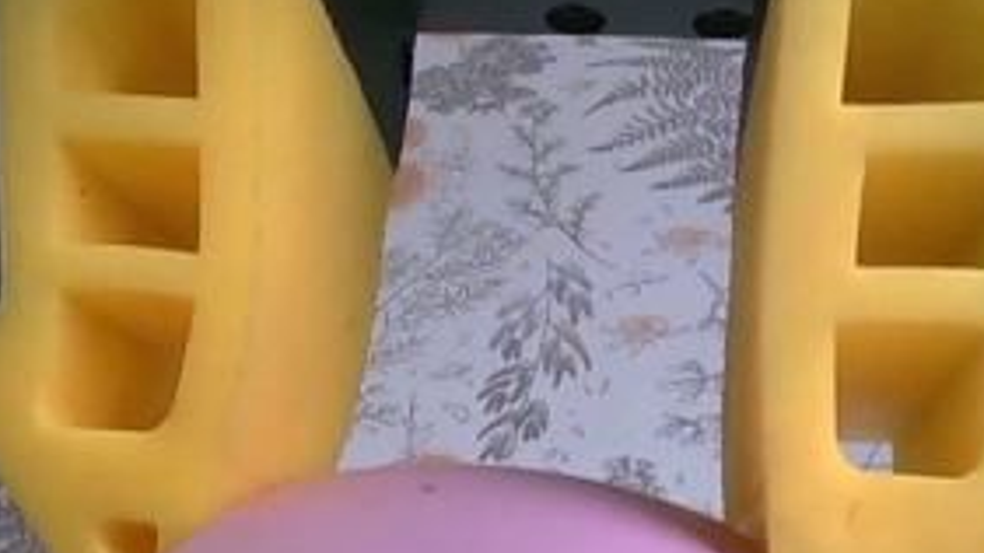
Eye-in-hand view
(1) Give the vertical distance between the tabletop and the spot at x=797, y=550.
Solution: around 24.8 centimeters
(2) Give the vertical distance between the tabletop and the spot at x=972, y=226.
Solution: around 26.2 centimeters
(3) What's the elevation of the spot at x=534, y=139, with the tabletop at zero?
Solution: around 0.0 centimeters
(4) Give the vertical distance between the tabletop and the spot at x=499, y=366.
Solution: around 0.0 centimeters
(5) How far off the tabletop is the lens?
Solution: around 31.9 centimeters
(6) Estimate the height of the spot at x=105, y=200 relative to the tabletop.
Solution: around 26.3 centimeters
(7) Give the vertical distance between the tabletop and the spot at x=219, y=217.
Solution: around 26.5 centimeters
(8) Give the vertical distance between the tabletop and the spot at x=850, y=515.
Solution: around 25.0 centimeters
